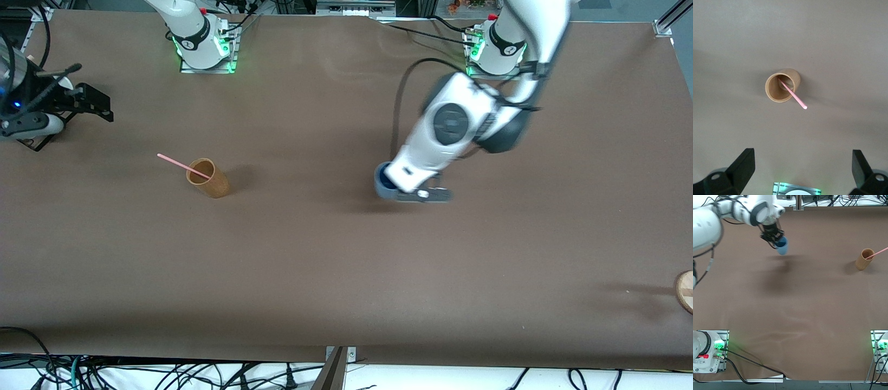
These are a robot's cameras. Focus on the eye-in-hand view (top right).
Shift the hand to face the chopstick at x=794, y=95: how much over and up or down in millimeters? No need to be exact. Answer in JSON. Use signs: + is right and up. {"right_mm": -41, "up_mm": 23}
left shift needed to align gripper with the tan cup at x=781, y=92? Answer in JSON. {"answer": true}
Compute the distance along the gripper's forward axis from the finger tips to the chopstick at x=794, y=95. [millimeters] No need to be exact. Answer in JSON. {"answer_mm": 264}
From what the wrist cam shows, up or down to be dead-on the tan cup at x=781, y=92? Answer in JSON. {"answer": "up"}
